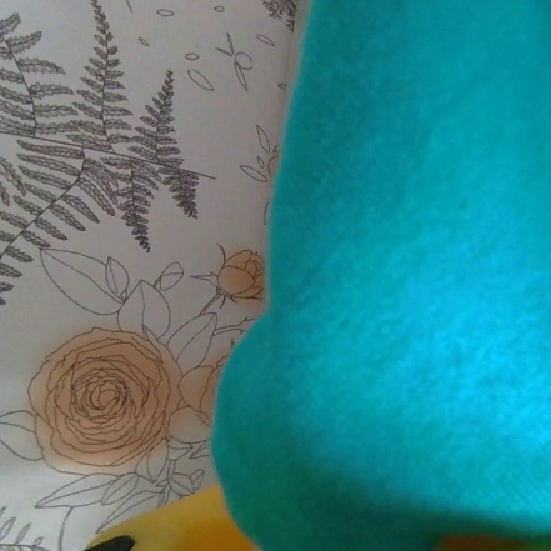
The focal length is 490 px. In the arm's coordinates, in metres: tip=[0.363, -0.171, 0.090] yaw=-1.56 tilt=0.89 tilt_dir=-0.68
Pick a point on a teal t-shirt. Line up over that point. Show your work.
Teal t-shirt: pixel (489, 349)
Going straight down, the gripper lands at: (345, 478)
Gap right in the image: about -0.012 m, after correcting for the viewing angle (in raw pixels, the point is right of the landing spot)
Gap up in the image: about 0.021 m
Image right, in the arm's axes = (cos(yaw), sin(yaw)) = (cos(-1.56), sin(-1.56)) = (0.011, -1.000)
Image up, in the arm's axes = (-sin(yaw), cos(yaw)) = (1.000, 0.011)
Move = gap right * image right + gap up * image up = -0.012 * (0.011, -1.000) + 0.021 * (1.000, 0.011) = (0.021, 0.012) m
Target = tip + move = (0.363, -0.171) + (0.021, 0.012) = (0.384, -0.159) m
Length of the move = sqrt(0.021^2 + 0.012^2) = 0.024 m
Lined up to begin with (within 0.02 m)? 0.024 >= 0.02, so no
